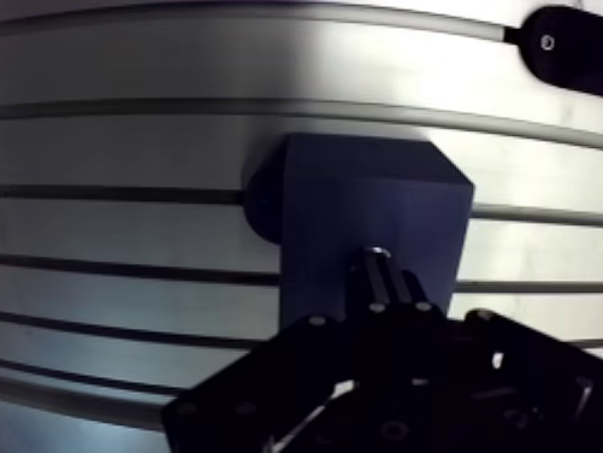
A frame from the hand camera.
1. Distance of the surface at (262, 70) from the lens? Measure in millimeters.
roughly 219 mm
2. Distance of the surface at (500, 283) from the lens? Measure in millimeters.
roughly 273 mm
3. What's the depth of the surface at (513, 134) in this frame? Measure in millimeters.
roughly 235 mm
4. How far apart are the surface at (264, 323) and the surface at (513, 134) in real space, point to point? Measure in millimeters.
roughly 186 mm
5. please estimate depth for the surface at (36, 393)
Measure in millimeters.
roughly 315 mm
6. What's the camera depth reading for the surface at (264, 323)? Measure in millimeters.
roughly 282 mm
7. I need to know: is the surface at (557, 128) over 440 mm from the camera?
no
